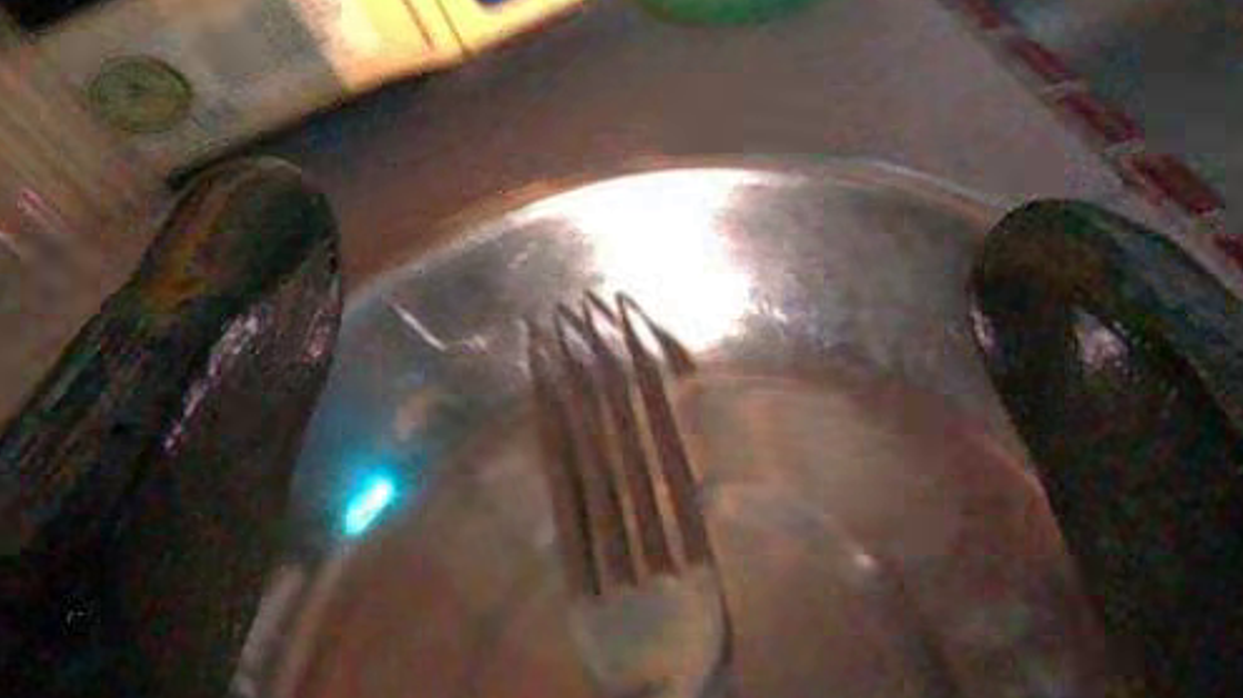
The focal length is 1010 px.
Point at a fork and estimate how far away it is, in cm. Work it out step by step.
Location: (634, 571)
Endpoints: (560, 554), (709, 532)
Size in the image = √((709 - 560)² + (554 - 532)²) = 151 px
Actual size ≈ 2.5 cm
Depth = focal length · actual size / size in the image = 1010 · 2.5 / 151 = 16.7 cm
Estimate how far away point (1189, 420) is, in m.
0.068
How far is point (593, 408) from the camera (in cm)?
17.6
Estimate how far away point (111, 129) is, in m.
0.204
